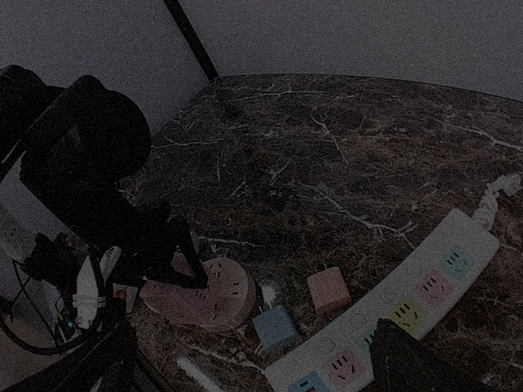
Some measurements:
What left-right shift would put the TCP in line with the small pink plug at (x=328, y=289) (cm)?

8.4 right

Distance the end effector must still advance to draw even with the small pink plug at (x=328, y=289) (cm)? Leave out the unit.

16.3

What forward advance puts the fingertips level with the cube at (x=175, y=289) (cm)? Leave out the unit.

12.9

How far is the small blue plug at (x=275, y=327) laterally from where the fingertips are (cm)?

2.4 right

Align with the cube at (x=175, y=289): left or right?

left

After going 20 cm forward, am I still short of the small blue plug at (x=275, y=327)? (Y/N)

N

